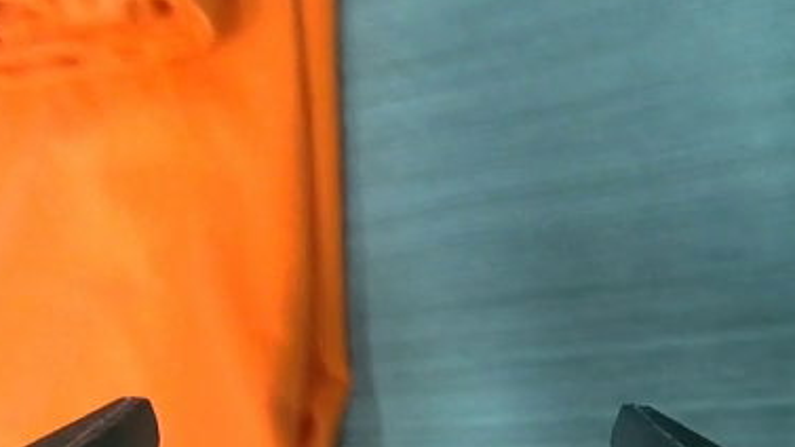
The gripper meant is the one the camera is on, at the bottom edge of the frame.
gripper lateral delta to the strongly saturated orange t-shirt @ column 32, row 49: left 9 centimeters
the strongly saturated orange t-shirt depth (from camera): 21 centimeters
